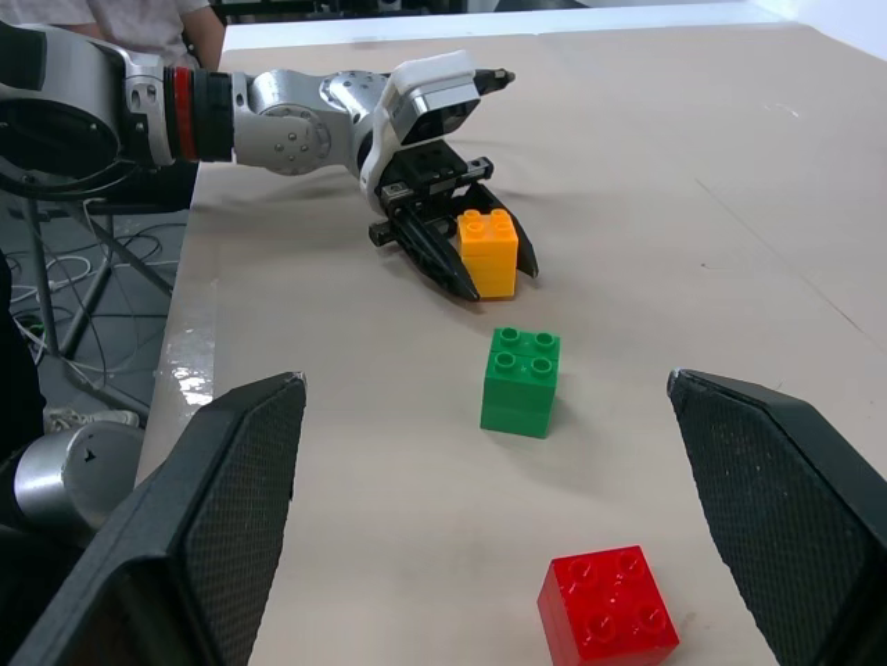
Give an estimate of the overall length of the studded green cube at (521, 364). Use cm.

My estimate is 4.6 cm.

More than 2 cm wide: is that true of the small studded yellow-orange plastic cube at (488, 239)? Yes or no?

yes

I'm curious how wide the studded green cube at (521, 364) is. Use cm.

I'd put it at 2.9 cm.

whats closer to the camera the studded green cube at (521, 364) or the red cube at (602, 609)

The red cube is closest.

